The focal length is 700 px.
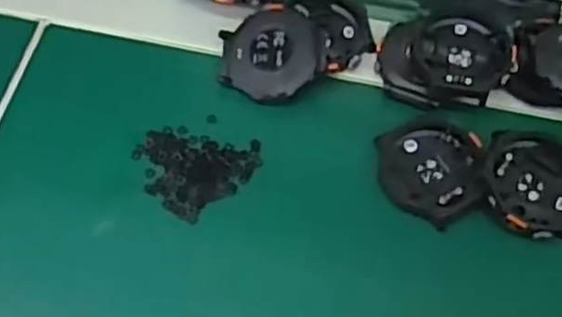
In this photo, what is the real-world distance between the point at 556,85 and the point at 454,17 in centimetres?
6.2

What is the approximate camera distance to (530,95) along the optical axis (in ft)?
1.133

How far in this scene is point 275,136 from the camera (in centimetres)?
34.4

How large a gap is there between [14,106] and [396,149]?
0.189 m

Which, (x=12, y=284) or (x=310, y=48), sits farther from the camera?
(x=310, y=48)

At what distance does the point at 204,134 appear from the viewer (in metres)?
0.345

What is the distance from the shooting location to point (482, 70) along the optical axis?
344mm

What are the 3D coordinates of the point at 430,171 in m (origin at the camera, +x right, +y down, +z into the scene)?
(0.071, 0.006, 0.333)

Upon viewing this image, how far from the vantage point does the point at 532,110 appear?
0.345 metres

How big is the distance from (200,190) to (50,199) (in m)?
0.068

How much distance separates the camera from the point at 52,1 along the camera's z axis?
384 mm

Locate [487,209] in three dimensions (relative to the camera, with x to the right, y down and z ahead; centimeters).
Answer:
(9.4, 2.3, 31.8)

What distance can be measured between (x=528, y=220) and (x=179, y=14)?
20.1 cm

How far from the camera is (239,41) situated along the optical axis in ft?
1.167

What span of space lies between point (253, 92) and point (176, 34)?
55 mm

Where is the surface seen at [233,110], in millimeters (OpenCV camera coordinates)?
(-23, -24, 349)

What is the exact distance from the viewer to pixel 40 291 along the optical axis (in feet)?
0.996

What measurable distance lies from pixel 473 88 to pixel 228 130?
4.69 inches

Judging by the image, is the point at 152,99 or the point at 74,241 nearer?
the point at 74,241

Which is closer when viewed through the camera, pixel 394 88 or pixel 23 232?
pixel 23 232

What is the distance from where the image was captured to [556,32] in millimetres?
347
